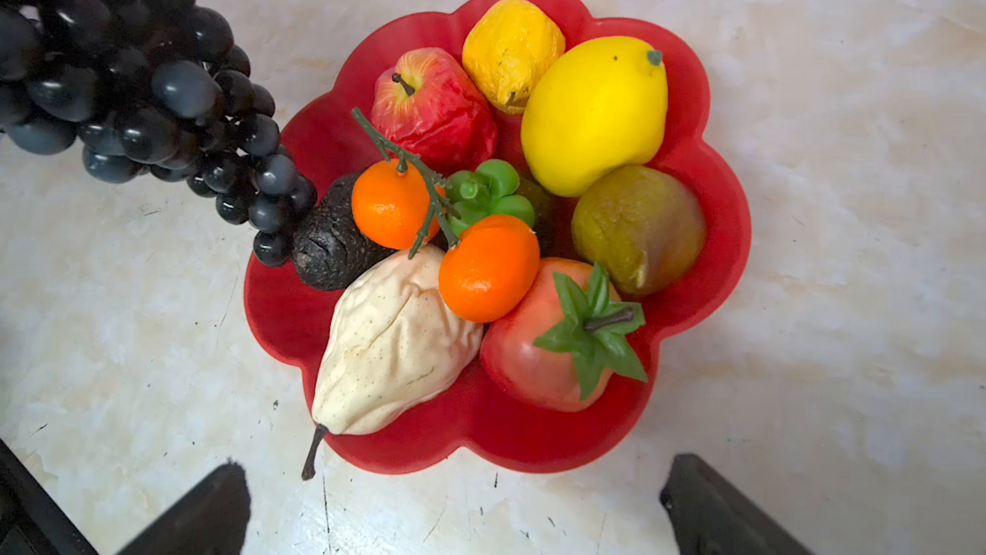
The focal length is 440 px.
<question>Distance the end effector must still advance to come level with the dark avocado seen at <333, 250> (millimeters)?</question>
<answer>126 mm</answer>
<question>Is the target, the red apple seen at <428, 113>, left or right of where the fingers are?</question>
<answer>Left</answer>
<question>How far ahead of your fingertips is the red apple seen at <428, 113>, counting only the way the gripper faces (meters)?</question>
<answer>0.168 m</answer>
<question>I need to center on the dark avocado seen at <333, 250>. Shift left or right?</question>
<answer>Left</answer>
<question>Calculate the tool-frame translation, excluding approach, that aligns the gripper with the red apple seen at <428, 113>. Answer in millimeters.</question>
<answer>Left by 17 mm and up by 40 mm</answer>
